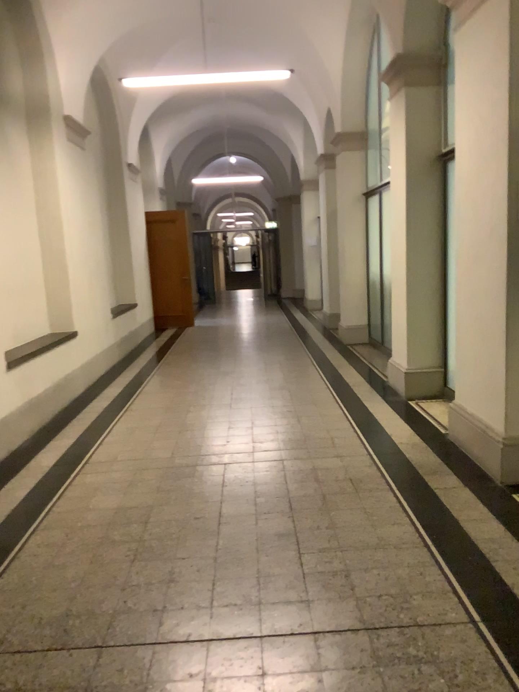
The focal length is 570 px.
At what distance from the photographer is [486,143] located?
134 inches

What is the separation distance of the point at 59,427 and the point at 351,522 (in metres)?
2.84

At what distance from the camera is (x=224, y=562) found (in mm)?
2688

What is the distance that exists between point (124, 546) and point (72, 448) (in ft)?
5.40

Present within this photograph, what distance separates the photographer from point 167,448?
428 centimetres

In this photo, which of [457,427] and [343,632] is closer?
[343,632]

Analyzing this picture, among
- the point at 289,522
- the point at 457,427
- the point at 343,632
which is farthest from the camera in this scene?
the point at 457,427

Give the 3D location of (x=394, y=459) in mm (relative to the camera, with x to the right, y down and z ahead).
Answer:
(895, 771, 3830)

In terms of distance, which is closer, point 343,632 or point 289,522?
point 343,632

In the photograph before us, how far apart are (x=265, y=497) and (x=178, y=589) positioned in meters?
0.97

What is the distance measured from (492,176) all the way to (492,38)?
0.74 m

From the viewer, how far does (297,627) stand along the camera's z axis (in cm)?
220

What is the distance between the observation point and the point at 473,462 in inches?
145

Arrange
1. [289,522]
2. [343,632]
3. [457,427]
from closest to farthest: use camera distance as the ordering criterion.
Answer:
[343,632]
[289,522]
[457,427]

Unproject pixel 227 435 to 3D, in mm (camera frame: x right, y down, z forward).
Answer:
(-263, 717, 4508)

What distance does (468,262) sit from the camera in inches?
146

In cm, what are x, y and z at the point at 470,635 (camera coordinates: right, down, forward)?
(77, 107, 211)

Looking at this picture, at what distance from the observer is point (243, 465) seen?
389 centimetres

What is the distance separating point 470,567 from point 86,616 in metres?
1.64

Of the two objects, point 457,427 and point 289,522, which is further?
point 457,427

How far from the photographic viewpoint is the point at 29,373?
4.88 metres

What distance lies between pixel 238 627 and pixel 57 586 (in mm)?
890

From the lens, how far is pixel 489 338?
3.56 metres
